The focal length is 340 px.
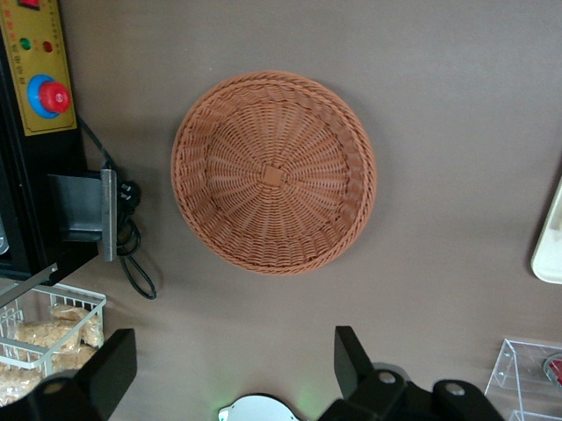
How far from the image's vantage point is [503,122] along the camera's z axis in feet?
1.493

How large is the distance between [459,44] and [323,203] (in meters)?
0.274

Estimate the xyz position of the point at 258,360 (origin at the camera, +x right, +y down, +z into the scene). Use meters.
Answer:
(-0.049, 0.288, 0.669)

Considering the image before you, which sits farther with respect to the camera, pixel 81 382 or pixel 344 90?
pixel 344 90

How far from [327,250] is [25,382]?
1.945 feet

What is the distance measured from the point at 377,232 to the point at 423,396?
447mm

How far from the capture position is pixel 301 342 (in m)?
0.636

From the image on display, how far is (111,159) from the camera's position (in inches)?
22.29

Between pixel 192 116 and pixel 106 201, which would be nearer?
pixel 192 116

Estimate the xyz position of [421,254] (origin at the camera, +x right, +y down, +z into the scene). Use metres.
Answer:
(0.218, 0.063, 0.539)

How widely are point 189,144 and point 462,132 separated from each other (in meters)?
0.383

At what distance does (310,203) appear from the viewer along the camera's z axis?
52.4 centimetres

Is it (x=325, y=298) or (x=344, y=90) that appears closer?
(x=344, y=90)

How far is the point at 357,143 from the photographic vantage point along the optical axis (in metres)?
0.439

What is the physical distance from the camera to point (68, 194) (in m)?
0.517

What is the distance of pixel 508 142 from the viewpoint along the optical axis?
46.3 cm

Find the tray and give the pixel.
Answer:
[549, 246]

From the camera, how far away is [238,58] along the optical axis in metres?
0.480
